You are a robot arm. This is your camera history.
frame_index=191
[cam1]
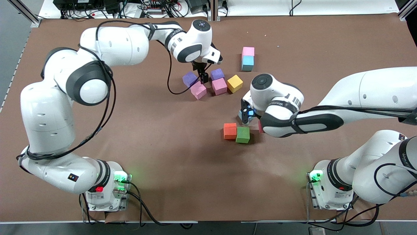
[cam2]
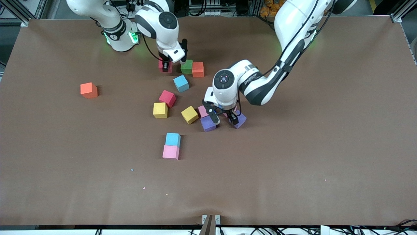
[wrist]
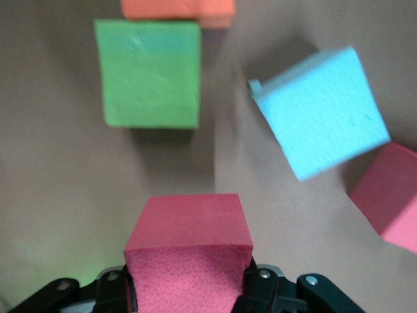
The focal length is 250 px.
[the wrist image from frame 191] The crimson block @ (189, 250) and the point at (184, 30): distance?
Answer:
Approximately 11.6 centimetres
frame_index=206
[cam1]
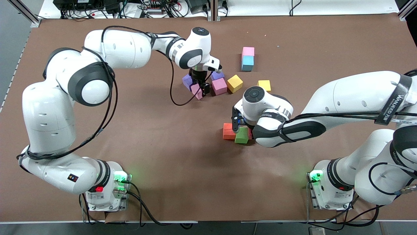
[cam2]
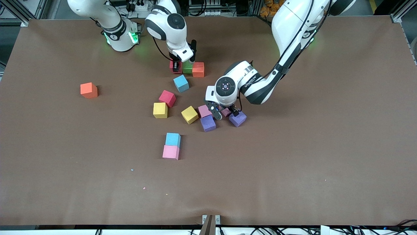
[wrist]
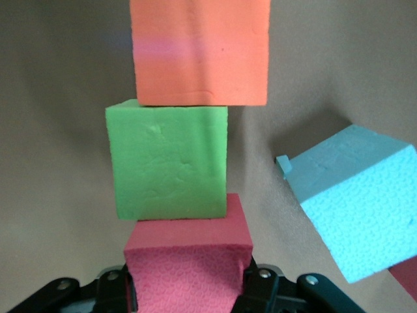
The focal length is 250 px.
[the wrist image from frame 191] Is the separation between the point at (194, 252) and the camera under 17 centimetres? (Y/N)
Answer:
Y
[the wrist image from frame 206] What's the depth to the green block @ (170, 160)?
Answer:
Approximately 11.6 centimetres
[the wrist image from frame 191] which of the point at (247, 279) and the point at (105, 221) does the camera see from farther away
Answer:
The point at (105, 221)
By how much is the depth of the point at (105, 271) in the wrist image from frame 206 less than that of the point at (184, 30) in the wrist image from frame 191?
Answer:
2.4 centimetres
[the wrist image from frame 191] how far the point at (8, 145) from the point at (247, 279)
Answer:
Approximately 25.4 centimetres
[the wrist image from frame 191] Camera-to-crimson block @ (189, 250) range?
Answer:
Approximately 11.1 centimetres
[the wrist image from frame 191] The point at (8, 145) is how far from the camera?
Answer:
Approximately 24.0 centimetres
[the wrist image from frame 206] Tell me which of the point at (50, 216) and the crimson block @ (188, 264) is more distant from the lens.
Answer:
The point at (50, 216)
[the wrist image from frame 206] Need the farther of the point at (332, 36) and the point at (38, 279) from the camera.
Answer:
The point at (38, 279)
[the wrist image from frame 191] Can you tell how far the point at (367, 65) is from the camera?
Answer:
Approximately 19.1 centimetres
